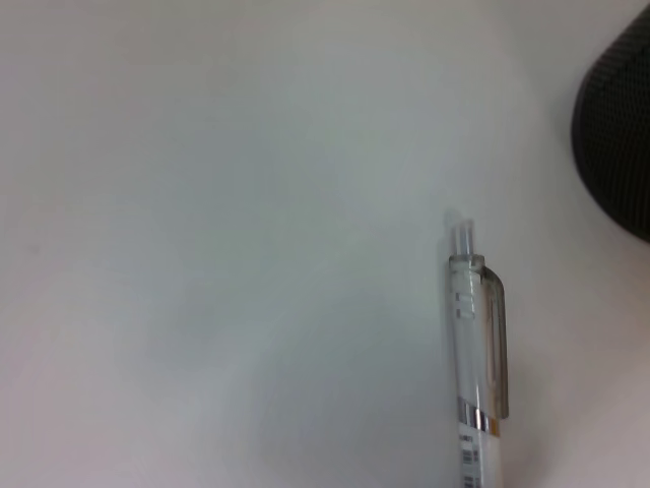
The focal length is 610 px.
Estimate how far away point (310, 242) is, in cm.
19.7
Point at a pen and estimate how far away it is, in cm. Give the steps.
Pixel: (477, 289)
Edge pixels: (455, 355), (506, 353)
Size in pixels = √((506 − 455)² + (355 − 353)²) = 51 px
Physical size ≈ 1.6 cm
Depth = focal length × physical size / size in pixels = 610 × 1.6 / 51 = 19.1 cm
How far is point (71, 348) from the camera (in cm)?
19.2
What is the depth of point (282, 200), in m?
0.199
